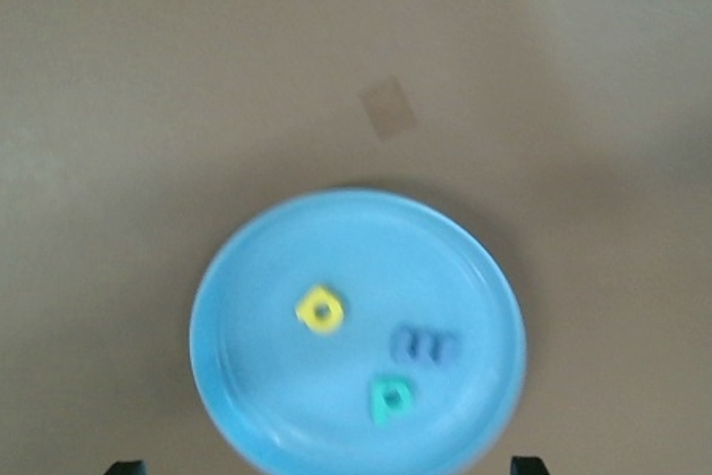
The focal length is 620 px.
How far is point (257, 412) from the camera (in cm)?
38.8
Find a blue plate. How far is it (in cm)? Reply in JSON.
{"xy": [356, 326], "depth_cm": 37.9}
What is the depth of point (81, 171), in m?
0.363
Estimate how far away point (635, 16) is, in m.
0.332
